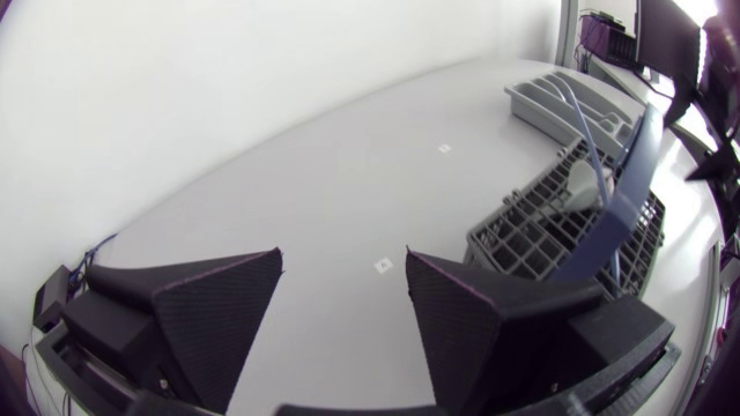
[request] Estimate the distance from the camera to the point at (257, 319). I need it in inches. Just the number.
[reply] 3.2
[request] For this image, determine the depth of the point at (419, 147). I need it in inches. Just the number.
[reply] 17.0
[request] Estimate how far from the lens the point at (183, 192) is. I need it in inches. Just the number.
[reply] 18.0
